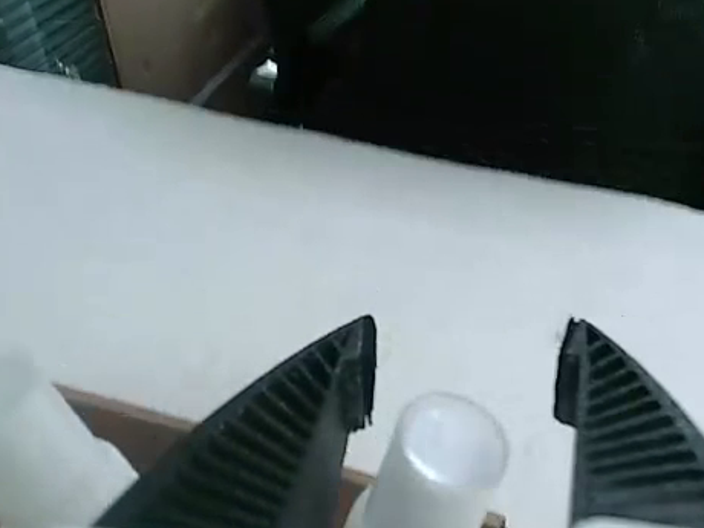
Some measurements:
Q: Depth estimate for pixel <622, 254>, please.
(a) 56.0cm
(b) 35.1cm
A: b
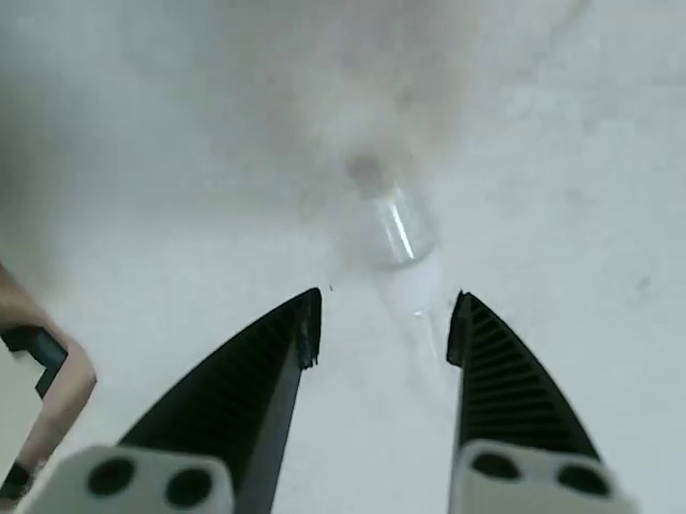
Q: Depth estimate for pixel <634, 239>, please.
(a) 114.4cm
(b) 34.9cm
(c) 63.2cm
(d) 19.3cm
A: d
